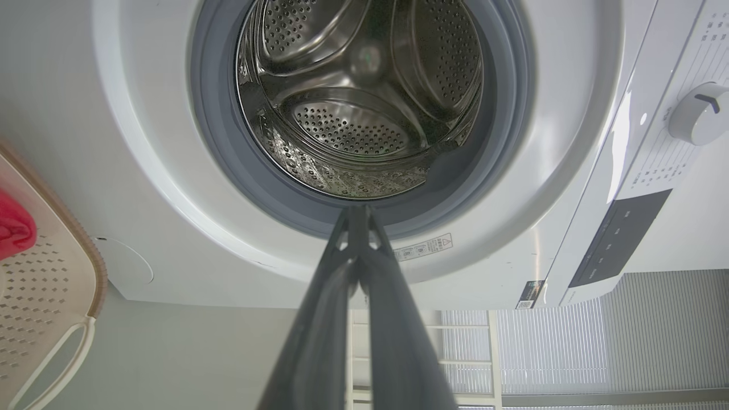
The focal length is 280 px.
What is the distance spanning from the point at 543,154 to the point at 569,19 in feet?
0.421

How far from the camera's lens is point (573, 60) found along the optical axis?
0.246m

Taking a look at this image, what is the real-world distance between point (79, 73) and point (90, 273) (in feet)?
0.797

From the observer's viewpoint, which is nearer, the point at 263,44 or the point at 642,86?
the point at 642,86

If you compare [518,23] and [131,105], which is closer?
[518,23]

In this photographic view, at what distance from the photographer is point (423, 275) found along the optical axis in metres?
0.406

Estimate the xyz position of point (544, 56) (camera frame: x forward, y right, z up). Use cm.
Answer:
(24.8, 16.6, 13.0)

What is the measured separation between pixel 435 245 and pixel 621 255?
257 mm

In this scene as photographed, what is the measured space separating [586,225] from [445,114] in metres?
0.414

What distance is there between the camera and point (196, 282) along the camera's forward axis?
1.468ft

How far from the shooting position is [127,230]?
391mm

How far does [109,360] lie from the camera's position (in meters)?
0.489

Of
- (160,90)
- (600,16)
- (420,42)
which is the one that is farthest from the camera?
(420,42)

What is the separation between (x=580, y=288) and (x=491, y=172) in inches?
10.09

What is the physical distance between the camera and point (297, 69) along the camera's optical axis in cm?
65.1

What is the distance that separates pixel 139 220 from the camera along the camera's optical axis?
0.378 metres

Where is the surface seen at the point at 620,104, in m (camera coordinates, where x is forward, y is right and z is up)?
(0.250, 0.241, 0.088)

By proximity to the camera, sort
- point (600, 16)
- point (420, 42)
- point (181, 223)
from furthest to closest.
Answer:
point (420, 42) → point (181, 223) → point (600, 16)

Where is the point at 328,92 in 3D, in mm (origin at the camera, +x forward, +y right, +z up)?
(678, -83, 257)

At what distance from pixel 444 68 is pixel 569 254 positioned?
1.450 feet

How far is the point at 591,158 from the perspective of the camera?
0.281 m

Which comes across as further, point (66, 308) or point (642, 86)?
point (66, 308)

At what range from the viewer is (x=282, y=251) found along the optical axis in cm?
41.5
